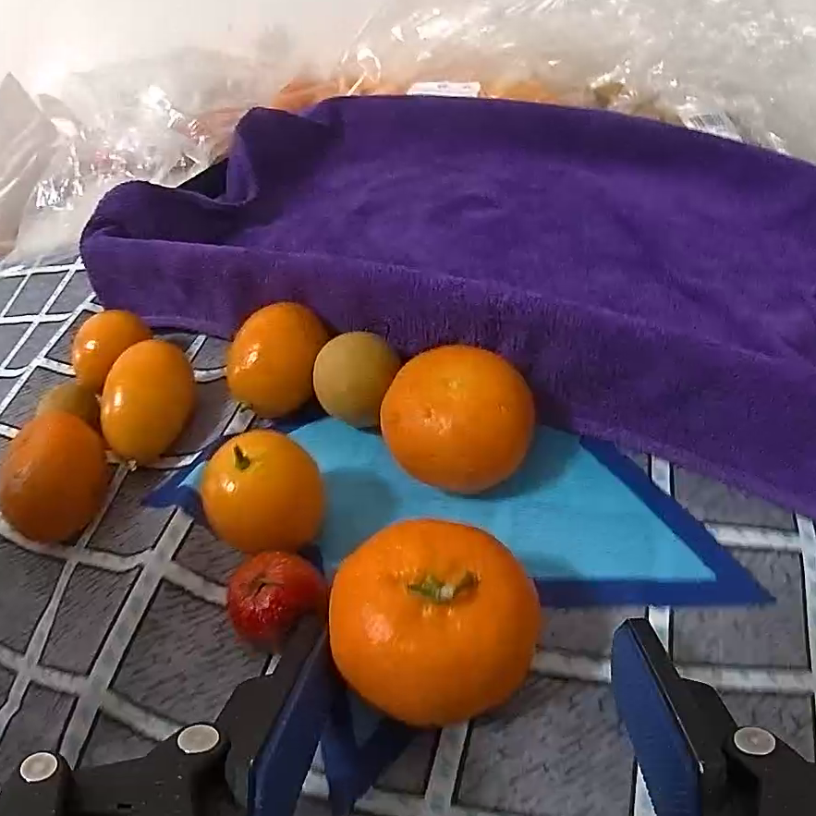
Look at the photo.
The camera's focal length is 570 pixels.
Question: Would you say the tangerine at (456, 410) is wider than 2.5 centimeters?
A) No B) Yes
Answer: B

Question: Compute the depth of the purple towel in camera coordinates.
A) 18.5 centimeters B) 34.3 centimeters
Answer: A

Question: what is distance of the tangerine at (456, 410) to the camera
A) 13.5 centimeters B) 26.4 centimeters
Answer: A

